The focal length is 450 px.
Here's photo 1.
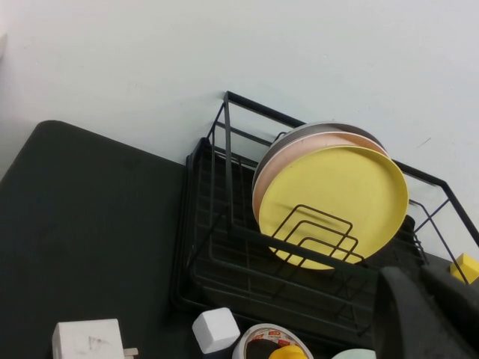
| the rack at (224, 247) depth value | 612 millimetres |
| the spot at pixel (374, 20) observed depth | 645 millimetres |
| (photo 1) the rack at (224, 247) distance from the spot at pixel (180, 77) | 274 millimetres |
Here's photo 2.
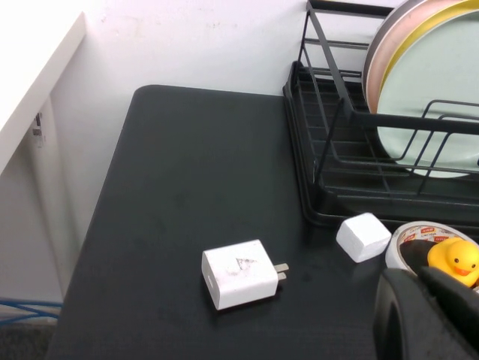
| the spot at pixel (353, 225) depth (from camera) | 446 millimetres |
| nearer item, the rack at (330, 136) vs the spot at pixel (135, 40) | The rack at (330, 136) |
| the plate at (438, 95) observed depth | 522 millimetres |
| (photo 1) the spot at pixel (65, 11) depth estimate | 631 millimetres |
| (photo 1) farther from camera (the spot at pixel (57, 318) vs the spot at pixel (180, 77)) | The spot at pixel (180, 77) |
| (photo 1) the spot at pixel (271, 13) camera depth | 636 millimetres |
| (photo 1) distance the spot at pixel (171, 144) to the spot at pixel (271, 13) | 268 millimetres |
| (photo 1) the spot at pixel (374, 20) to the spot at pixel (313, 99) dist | 143 millimetres |
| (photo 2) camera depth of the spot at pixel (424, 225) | 472 millimetres |
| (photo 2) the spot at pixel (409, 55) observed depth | 497 millimetres |
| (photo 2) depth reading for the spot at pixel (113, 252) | 423 millimetres |
